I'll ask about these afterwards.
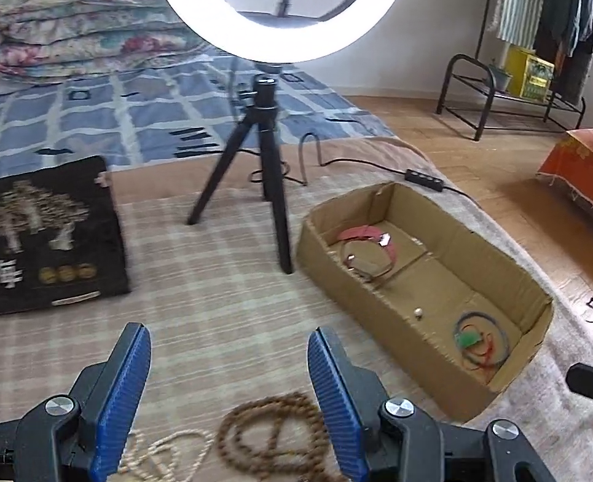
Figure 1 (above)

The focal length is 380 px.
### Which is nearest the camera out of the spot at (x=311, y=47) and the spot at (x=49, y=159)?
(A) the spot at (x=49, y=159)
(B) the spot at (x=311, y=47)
B

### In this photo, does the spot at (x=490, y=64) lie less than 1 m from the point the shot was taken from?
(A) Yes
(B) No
B

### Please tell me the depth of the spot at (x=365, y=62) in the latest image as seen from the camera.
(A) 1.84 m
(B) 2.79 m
A

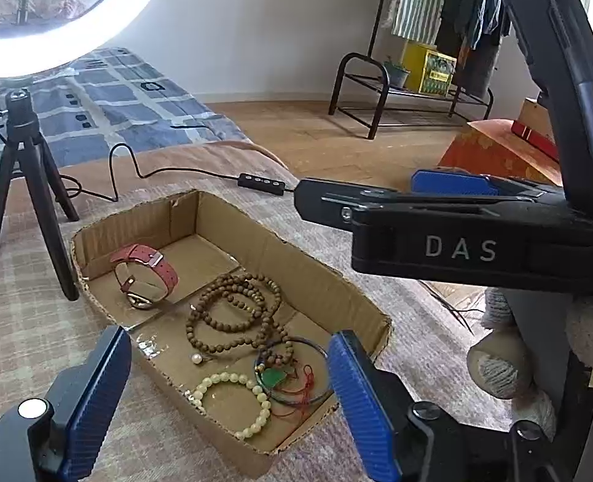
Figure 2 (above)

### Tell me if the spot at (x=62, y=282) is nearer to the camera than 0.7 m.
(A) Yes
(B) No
A

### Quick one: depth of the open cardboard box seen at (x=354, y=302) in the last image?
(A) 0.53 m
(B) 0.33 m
B

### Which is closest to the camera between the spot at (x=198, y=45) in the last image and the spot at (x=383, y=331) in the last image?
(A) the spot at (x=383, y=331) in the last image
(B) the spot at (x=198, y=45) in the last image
A

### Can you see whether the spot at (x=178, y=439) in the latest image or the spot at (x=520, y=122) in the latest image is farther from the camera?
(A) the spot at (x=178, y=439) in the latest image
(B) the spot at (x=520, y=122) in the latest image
B

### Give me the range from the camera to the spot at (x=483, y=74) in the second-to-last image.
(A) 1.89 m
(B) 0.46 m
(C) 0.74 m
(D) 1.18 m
A

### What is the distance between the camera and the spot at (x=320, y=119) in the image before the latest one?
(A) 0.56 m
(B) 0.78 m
B

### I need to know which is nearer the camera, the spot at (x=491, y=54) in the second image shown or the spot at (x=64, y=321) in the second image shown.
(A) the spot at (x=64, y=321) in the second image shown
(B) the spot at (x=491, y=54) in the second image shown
A

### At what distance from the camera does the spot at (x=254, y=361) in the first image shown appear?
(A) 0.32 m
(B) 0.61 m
A

